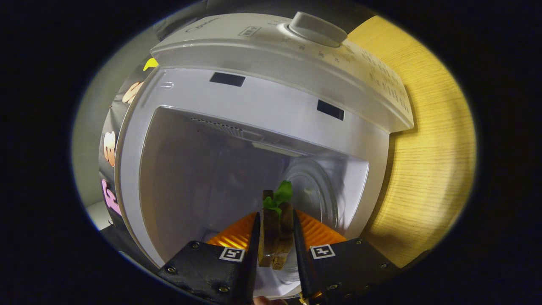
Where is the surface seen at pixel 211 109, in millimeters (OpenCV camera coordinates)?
(-37, -33, 71)

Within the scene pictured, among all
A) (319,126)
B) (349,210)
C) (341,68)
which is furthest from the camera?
(349,210)

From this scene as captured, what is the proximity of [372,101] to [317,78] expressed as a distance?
1.72 inches

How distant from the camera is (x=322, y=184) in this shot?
0.150 metres

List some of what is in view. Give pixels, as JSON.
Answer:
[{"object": "round clear glass turntable", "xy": [315, 192]}, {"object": "white microwave oven", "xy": [262, 139]}]

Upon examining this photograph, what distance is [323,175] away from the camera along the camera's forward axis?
6.03 inches

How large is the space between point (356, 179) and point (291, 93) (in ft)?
0.319

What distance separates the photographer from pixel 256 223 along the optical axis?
10.9cm

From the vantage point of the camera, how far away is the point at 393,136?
10.9 centimetres

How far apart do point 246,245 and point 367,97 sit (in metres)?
0.139

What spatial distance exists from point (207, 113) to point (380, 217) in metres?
0.179

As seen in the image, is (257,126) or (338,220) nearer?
(257,126)

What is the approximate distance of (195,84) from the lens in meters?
0.068

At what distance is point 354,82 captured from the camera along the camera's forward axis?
6.1 centimetres

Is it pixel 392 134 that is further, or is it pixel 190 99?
pixel 392 134

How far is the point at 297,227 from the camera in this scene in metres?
0.101

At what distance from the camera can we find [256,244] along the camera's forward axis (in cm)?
7.7

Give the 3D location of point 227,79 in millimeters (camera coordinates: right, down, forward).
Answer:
(-31, -58, 72)
